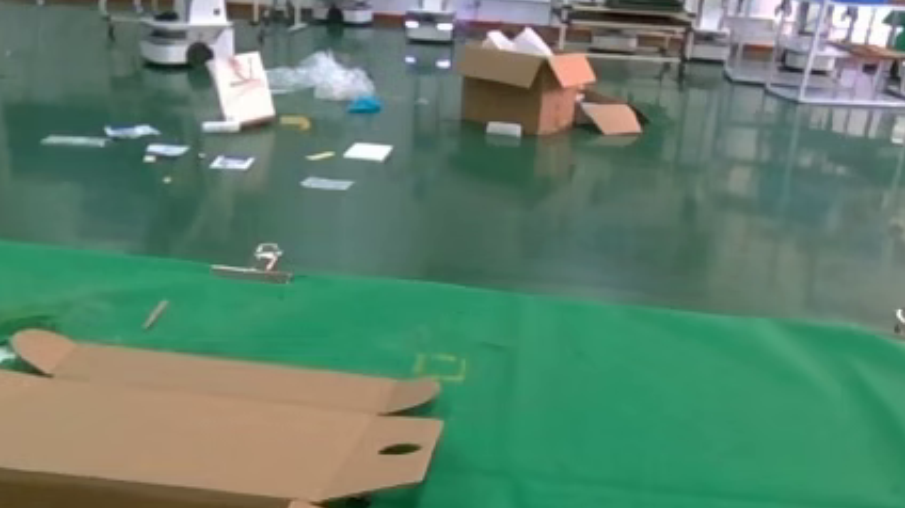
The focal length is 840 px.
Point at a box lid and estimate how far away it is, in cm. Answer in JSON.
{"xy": [60, 357], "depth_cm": 59.5}
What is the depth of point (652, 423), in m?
0.576
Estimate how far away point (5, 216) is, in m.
2.838
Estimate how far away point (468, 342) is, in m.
0.671
